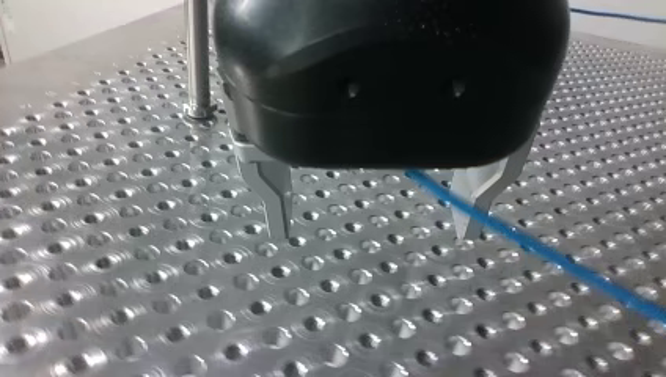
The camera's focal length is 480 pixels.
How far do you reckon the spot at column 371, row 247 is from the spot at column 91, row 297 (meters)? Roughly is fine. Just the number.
0.11

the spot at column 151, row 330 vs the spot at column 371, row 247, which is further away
spot at column 371, row 247

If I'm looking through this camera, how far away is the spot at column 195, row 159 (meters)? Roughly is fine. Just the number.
0.24

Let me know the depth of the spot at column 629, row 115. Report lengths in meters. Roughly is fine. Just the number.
0.39

